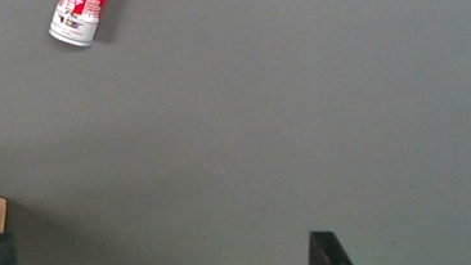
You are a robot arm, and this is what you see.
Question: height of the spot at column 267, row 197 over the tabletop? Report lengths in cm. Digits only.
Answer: 0.0

